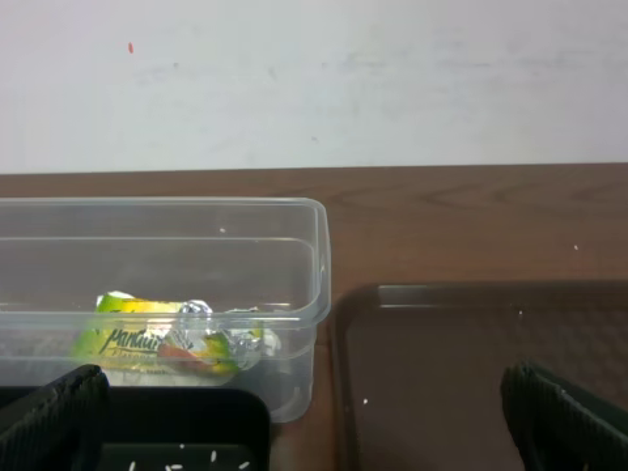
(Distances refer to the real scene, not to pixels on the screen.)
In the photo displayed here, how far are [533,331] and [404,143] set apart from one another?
1.107ft

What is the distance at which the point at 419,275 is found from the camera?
40.3cm

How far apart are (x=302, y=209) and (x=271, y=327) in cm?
11.6

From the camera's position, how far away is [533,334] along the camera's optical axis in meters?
0.34

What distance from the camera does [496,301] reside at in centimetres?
36.8

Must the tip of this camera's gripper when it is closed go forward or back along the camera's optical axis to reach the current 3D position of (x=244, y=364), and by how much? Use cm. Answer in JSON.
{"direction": "forward", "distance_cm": 13.9}

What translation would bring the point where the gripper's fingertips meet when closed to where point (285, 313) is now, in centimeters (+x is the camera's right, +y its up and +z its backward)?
(-1.1, -0.5, -11.7)

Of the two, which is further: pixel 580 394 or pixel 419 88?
pixel 419 88

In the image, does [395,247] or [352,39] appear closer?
[395,247]

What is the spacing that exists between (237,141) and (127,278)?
0.959 feet

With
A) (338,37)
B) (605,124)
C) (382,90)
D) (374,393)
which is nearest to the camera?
(374,393)

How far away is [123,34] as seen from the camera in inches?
20.23

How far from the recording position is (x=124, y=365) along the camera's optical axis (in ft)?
0.77

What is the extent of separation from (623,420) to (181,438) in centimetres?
24.6

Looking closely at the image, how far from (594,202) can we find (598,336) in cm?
26.0

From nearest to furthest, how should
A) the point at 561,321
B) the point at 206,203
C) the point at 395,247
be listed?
the point at 206,203
the point at 561,321
the point at 395,247

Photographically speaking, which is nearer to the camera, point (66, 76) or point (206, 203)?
point (206, 203)

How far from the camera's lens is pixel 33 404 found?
2.90 inches

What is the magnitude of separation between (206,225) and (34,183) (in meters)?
0.40

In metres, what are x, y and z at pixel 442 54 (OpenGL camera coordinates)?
(0.164, 0.230, -0.543)

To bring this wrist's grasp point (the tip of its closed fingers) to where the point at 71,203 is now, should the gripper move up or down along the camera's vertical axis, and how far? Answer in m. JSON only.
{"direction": "up", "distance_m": 0.058}

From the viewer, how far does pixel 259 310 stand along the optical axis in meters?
0.36

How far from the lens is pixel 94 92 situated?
54.5 centimetres

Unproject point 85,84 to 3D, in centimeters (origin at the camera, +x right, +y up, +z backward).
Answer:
(-29.6, 19.6, -54.0)

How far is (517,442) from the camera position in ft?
0.30

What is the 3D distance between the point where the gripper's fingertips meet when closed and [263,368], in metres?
0.15

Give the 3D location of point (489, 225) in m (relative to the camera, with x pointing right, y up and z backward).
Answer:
(0.196, 0.011, -0.479)
